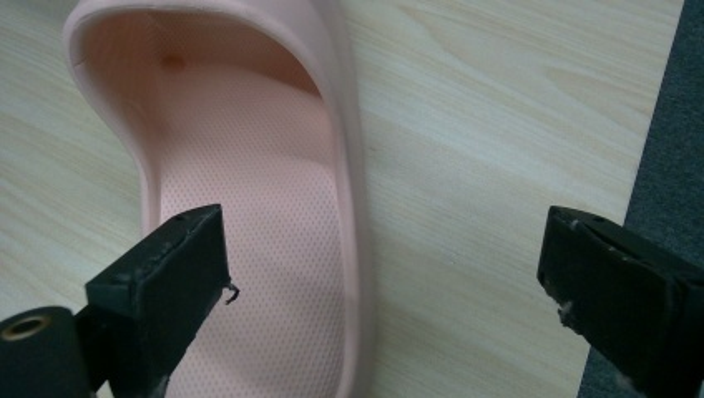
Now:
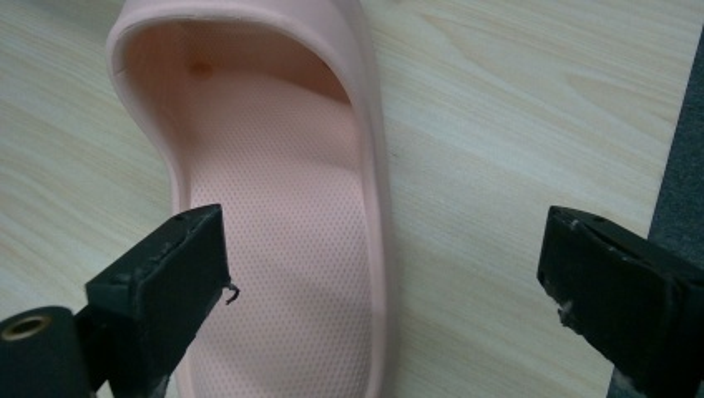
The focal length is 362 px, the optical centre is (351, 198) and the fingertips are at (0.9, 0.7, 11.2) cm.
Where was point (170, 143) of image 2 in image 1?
[137, 137]
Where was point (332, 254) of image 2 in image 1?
[305, 249]
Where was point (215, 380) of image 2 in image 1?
[197, 376]
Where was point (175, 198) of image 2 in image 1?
[144, 193]
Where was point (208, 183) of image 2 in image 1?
[179, 178]
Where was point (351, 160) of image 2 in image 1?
[324, 154]
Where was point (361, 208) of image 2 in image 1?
[334, 202]
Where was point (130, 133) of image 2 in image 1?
[101, 128]
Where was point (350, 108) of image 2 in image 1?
[322, 102]
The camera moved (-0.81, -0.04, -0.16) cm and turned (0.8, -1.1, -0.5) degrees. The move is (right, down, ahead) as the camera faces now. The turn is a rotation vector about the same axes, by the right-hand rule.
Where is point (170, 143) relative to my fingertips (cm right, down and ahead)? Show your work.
Match in image 1: (137, 137)
Lens distortion: small
Corrected for the turn = (137, 137) rotated by (-0.8, 1.1, 0.5) degrees = (147, 141)
Parallax in x = 147 - 170 = -23 px
Pixels from centre = 147 - 351 = -204 px
Depth = (focal length * move right - pixels from centre * move ahead) / parallax = (362 * (-0.81) - (-204) * (-0.16)) / (-23) = (-293.22 - 32.64) / (-23) = -325.86 / (-23) = 14.2 cm
Right of the camera = (x - centre x) * depth / focal length = (170 - 351) * 14.2 / 362 = -7.1 cm
Down from the camera = (y - centre y) * depth / focal length = (143 - 198) * 14.2 / 362 = -2.2 cm
Offset = (right, down, depth) - fingertips = (-7.1, -2.2, 14.2) - (0.9, 0.7, 11.2) = (-8.0, -2.9, 3.0) cm
Would closing now pinch that exact spot? no
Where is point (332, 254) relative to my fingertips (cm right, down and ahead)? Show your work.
Match in image 1: (305, 249)
Lens distortion: small
Corrected for the turn = (305, 249) rotated by (-0.8, 1.1, 0.5) degrees = (311, 254)
Parallax in x = 311 - 332 = -21 px
Pixels from centre = 311 - 351 = -40 px
Depth = (focal length * move right - pixels from centre * move ahead) / parallax = (362 * (-0.81) - (-40) * (-0.16)) / (-21) = (-293.22 - 6.4) / (-21) = -299.62 / (-21) = 14.3 cm
Right of the camera = (x - centre x) * depth / focal length = (332 - 351) * 14.3 / 362 = -0.8 cm
Down from the camera = (y - centre y) * depth / focal length = (254 - 198) * 14.3 / 362 = 2.2 cm
Offset = (right, down, depth) - fingertips = (-0.8, 2.2, 14.3) - (0.9, 0.7, 11.2) = (-1.7, 1.5, 3.1) cm
Would closing now pinch that exact spot? no
